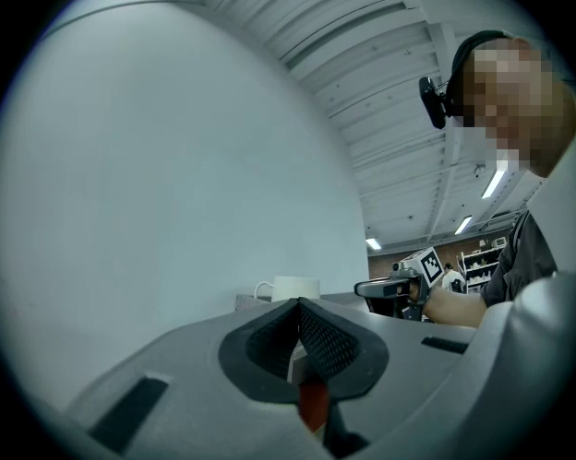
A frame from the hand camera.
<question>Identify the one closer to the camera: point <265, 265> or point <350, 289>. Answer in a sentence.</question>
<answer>Point <265, 265> is closer to the camera.</answer>
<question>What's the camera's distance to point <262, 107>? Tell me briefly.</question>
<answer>Depth: 49.6 cm.</answer>
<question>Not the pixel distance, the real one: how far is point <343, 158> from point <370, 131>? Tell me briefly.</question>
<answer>Somewhere around 65.0 cm.</answer>
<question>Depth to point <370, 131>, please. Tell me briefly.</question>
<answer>124.8 cm.</answer>
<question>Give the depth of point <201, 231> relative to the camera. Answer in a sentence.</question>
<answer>It's 27.8 cm away.</answer>
